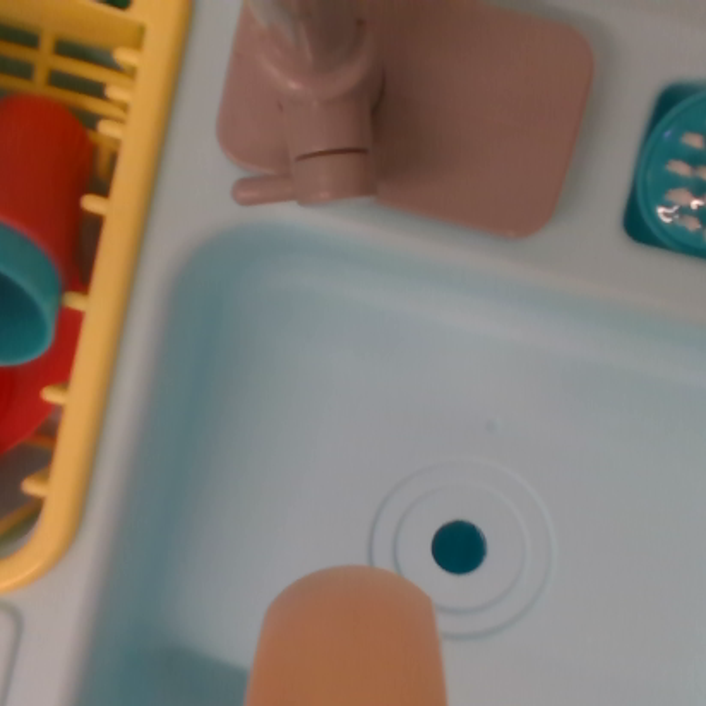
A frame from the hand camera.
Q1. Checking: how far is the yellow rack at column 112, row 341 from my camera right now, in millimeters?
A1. 269mm

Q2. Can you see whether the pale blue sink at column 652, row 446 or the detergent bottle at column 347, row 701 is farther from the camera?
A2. the pale blue sink

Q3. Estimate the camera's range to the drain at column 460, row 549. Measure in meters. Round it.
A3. 0.34m

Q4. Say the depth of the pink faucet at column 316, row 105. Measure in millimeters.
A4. 213mm

